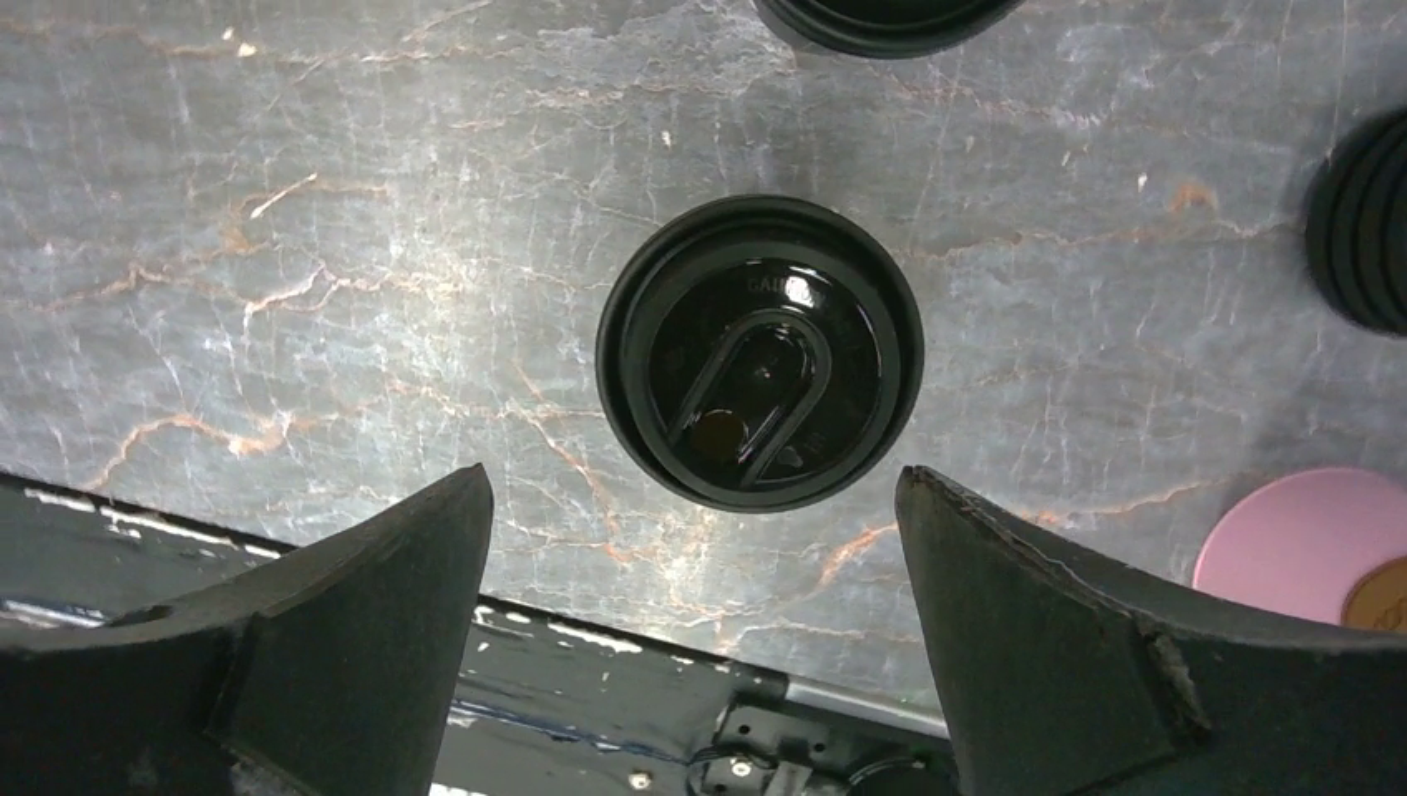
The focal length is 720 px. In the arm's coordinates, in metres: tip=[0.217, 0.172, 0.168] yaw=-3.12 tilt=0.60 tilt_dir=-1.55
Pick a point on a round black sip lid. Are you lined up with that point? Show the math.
Round black sip lid: at (759, 339)
Going straight down, the gripper lands at: (694, 421)
Error right in the image: about 0.017 m
Error up in the image: about 0.021 m
Image right, in the arm's axes = (cos(yaw), sin(yaw)) = (cos(-3.12), sin(-3.12)) = (-1.000, -0.022)
Image up, in the arm's axes = (-sin(yaw), cos(yaw)) = (0.022, -1.000)
Move = error right * image right + error up * image up = 0.017 * (-1.000, -0.022) + 0.021 * (0.022, -1.000) = (-0.017, -0.021) m
Goal = tip + move = (0.217, 0.172) + (-0.017, -0.021) = (0.200, 0.151) m
Distance to move = sqrt((-0.017)^2 + (-0.021)^2) = 0.027 m
Lined up (within 0.02 m)? 0.027 >= 0.02, so no
